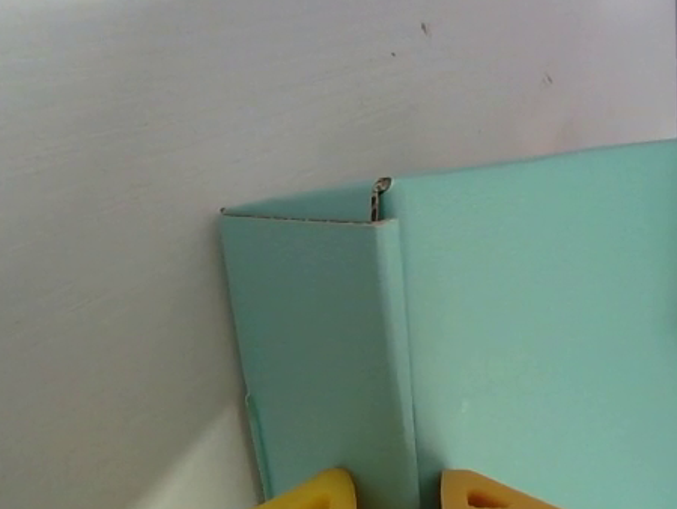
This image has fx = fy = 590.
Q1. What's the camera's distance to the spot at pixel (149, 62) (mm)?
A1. 94 millimeters.

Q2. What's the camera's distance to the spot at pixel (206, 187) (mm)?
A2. 103 millimeters.

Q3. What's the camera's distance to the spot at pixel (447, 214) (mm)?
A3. 84 millimeters.

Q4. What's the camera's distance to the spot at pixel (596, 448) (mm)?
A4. 117 millimeters.

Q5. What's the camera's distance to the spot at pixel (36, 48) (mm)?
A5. 81 millimeters.

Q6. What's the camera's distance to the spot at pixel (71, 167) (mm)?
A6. 84 millimeters.

